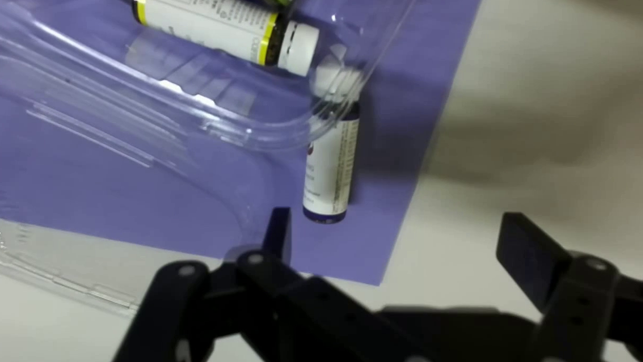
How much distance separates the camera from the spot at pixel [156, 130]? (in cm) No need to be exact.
roughly 21 cm
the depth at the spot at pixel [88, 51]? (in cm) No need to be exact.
roughly 19 cm
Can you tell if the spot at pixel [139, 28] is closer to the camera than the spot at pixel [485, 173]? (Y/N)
Y
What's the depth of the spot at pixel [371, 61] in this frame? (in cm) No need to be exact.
roughly 19 cm
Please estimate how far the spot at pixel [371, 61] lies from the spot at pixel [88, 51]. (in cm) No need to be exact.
roughly 14 cm
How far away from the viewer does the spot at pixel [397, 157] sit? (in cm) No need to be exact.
roughly 21 cm
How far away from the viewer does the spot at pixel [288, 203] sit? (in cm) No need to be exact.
roughly 22 cm
